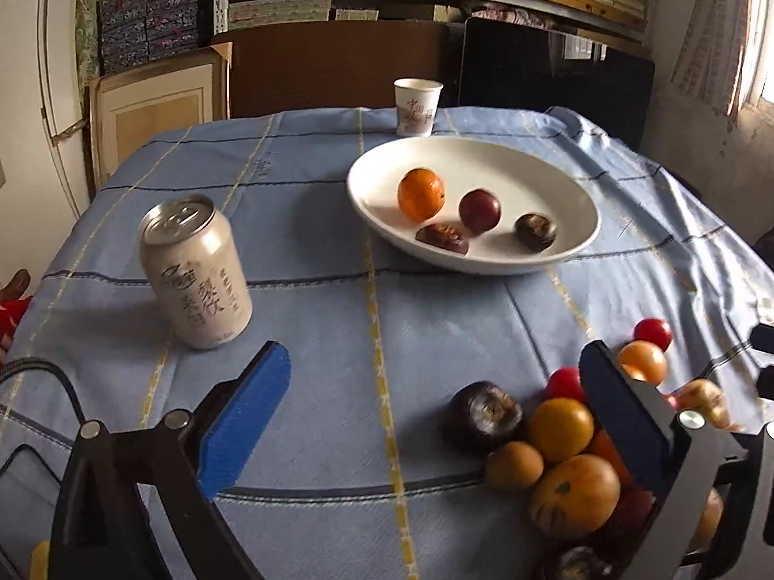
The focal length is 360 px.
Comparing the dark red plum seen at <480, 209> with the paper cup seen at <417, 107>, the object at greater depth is the paper cup.
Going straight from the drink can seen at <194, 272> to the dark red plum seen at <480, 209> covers 9in.
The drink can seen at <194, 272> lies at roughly 7in from the camera.
